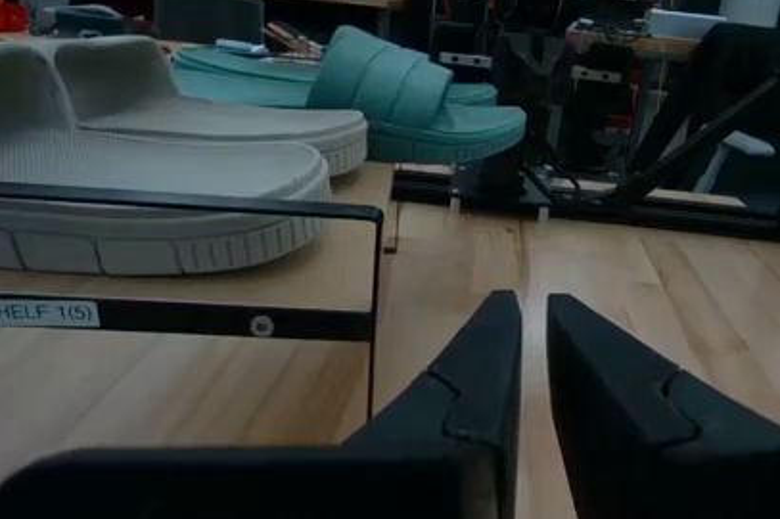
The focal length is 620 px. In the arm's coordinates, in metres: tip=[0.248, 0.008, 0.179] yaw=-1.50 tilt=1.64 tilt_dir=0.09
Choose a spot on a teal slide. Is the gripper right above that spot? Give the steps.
Teal slide: pixel (378, 79)
Where the gripper would land: below the image
Gap right in the image ≈ -0.076 m
Gap up in the image ≈ 0.286 m
Image right, in the arm's axes = (cos(yaw), sin(yaw)) = (cos(-1.50), sin(-1.50)) = (0.071, -0.997)
Image up, in the arm's axes = (-sin(yaw), cos(yaw)) = (0.997, 0.071)
Move = gap right × image right + gap up × image up = -0.076 × (0.071, -0.997) + 0.286 × (0.997, 0.071) = (0.280, 0.096) m
New position = tip + move = (0.248, 0.008) + (0.280, 0.096) = (0.528, 0.104) m
Distance to move = √(0.280² + 0.096²) = 0.296 m
Lined up (within 0.02 m)? 0.296 ≥ 0.02, so no
